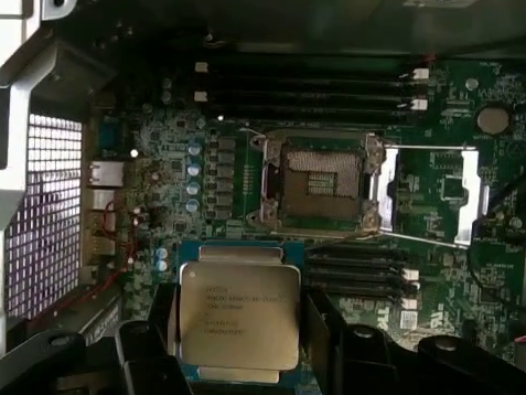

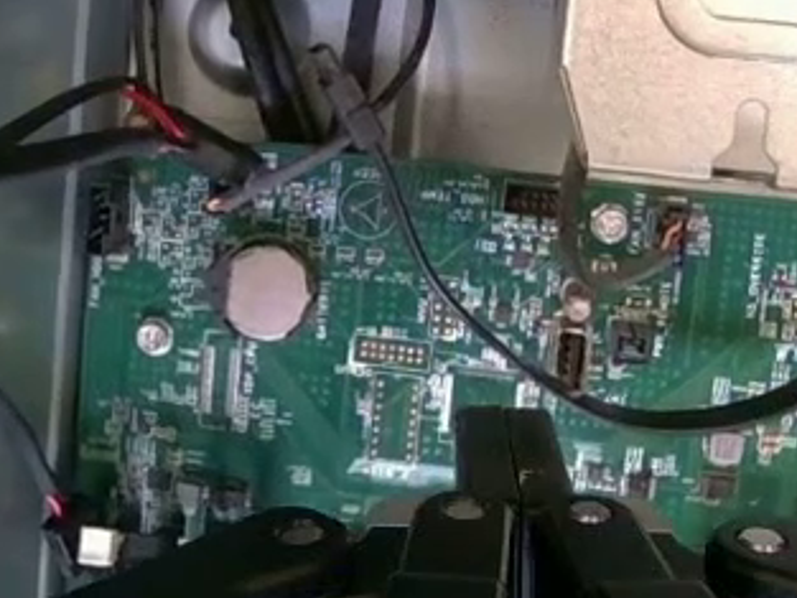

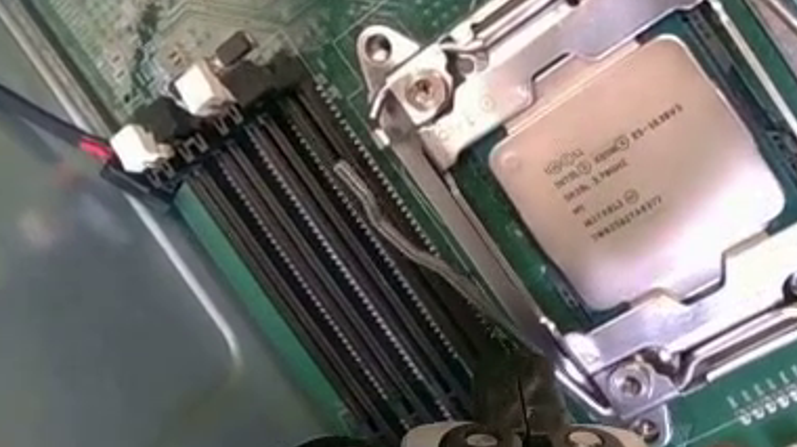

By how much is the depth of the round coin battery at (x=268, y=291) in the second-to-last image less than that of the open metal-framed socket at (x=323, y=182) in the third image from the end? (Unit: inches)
3.9 inches
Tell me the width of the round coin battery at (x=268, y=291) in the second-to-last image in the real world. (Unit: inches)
0.9 inches
